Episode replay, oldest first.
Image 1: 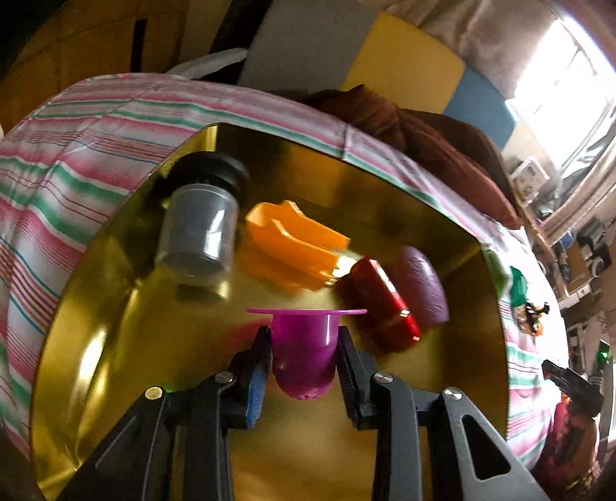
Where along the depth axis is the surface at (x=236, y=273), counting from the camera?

15.2 cm

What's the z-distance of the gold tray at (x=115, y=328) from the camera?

10.4 cm

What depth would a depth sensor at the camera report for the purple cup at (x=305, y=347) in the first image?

9.8 cm

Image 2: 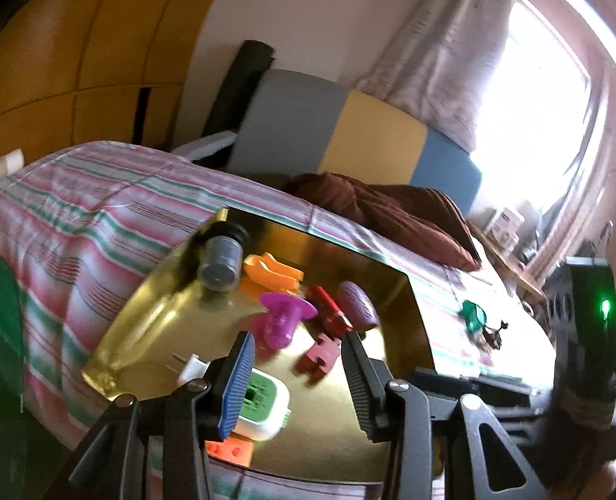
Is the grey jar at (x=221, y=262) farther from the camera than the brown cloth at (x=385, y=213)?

no

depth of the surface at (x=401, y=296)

33.1 cm

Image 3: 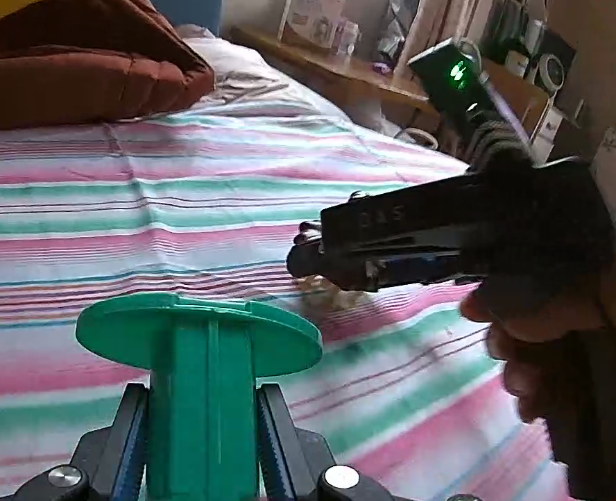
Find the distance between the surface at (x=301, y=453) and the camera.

8.7 cm

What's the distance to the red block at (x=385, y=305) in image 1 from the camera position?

15.0 cm

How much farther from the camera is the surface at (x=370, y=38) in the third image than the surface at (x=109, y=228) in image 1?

145.5 cm

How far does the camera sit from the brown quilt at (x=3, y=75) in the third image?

28.4 cm

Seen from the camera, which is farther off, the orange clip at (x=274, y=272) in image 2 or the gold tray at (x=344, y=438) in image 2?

the orange clip

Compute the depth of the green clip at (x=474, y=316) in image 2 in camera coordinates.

40.4 cm

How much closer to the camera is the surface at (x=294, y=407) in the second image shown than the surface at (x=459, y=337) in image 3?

10.4 cm

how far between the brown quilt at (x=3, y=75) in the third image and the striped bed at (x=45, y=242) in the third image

20.1 cm

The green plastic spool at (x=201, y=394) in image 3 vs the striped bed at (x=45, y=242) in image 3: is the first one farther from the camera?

no

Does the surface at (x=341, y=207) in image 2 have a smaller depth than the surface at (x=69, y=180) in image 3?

no

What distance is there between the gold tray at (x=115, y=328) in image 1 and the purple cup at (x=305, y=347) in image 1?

11.1 cm

